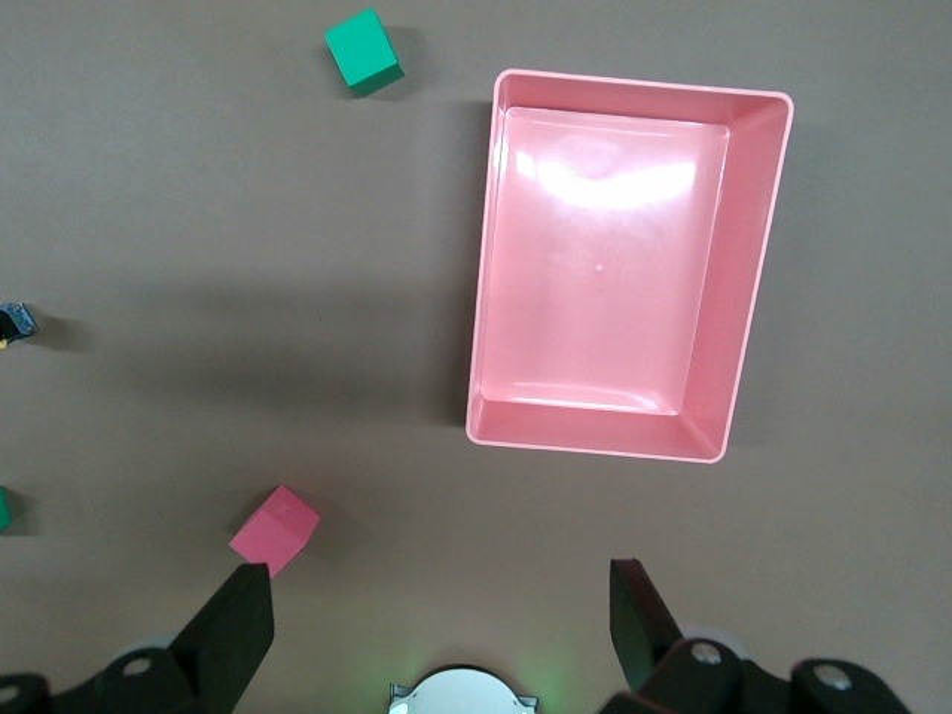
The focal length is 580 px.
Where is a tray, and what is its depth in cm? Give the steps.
Location: (753, 283)
Edge pixels: (611, 454), (644, 83)
Size in the image = √((644 − 611)² + (454 − 83)²) = 372 px
Physical size ≈ 32.5 cm
Distance = focal length × physical size / size in the image = 580 × 32.5 / 372 = 50.7 cm
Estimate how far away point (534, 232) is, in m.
0.580
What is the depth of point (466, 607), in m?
0.694
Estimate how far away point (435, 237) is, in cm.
58.5
